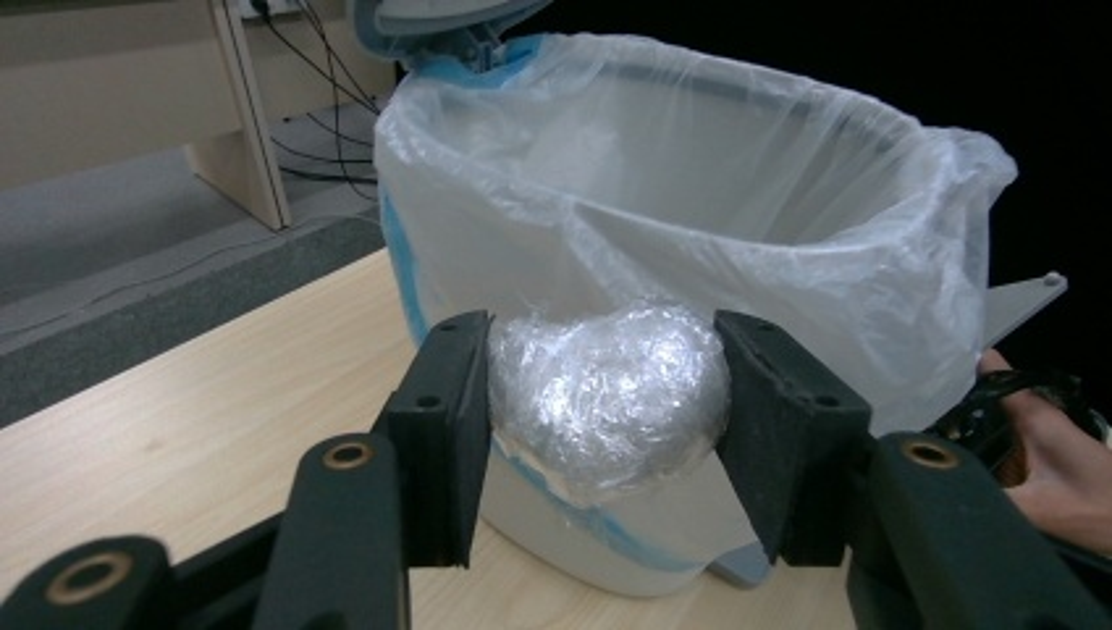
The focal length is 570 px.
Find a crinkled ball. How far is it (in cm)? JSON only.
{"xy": [604, 387], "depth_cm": 8.7}
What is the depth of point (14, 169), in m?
1.18
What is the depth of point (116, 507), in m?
0.34
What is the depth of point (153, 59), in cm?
127.7
